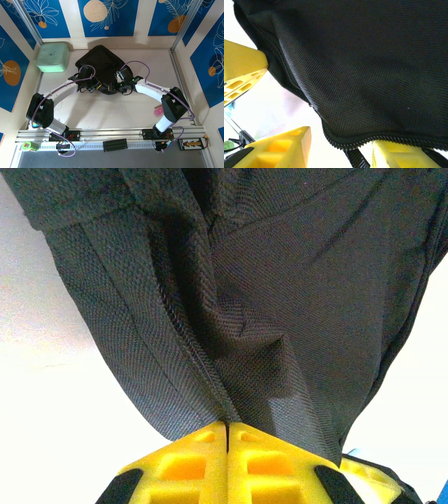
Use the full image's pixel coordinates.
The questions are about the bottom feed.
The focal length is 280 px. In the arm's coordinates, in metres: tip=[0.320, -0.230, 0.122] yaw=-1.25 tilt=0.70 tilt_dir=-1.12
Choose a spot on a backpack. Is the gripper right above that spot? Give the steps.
Backpack: pixel (294, 287)
Going straight down, the gripper lands at: (205, 416)
Gap right in the image ≈ 0.083 m
Gap up in the image ≈ 0.033 m
Image right, in the arm's axes = (cos(yaw), sin(yaw)) = (cos(-1.25), sin(-1.25)) = (0.315, -0.949)
Image up, in the arm's axes = (-sin(yaw), cos(yaw)) = (0.949, 0.315)
Move = gap right × image right + gap up × image up = 0.083 × (0.315, -0.949) + 0.033 × (0.949, 0.315) = (0.057, -0.068) m
Goal = tip + move = (0.320, -0.230) + (0.057, -0.068) = (0.377, -0.298) m
Distance to move = √(0.057² + (-0.068)²) = 0.089 m
Lined up (within 0.02 m)? 0.089 ≥ 0.02, so no
